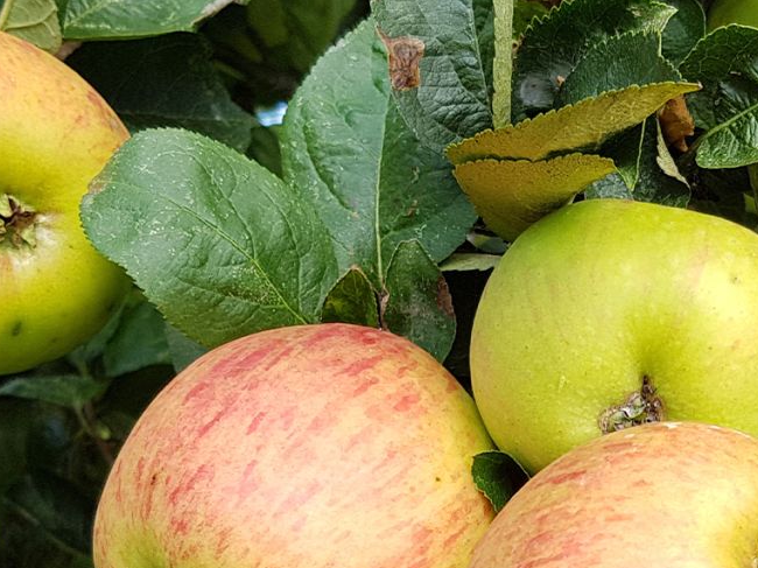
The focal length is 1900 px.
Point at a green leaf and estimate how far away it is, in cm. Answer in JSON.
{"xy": [369, 162], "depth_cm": 42.0}
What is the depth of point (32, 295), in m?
0.41
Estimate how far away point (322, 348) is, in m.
0.37
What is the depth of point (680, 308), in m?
0.35
